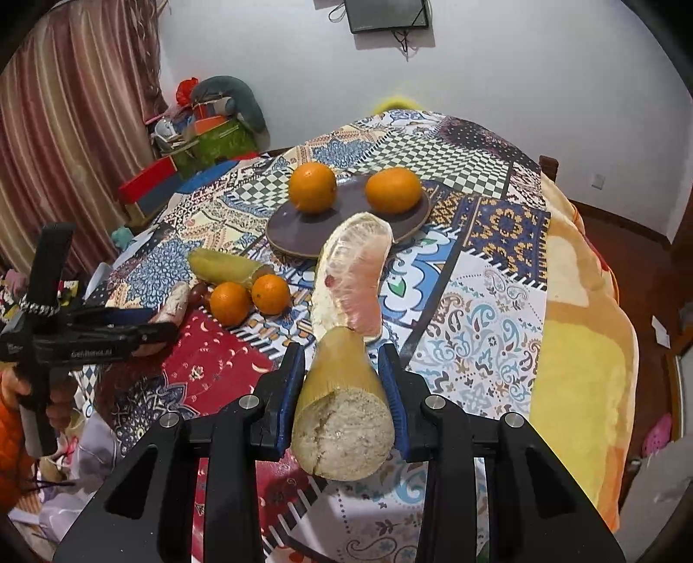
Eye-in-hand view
how wide is the orange at column 314, row 182, more than 130 millimeters? True or false? -> false
How far is the orange at column 314, row 182 away from the dark plate at column 294, row 233, in millimeters? -> 64 millimeters
Depth reading at the orange at column 314, row 182, in millimeters? -> 295 millimeters
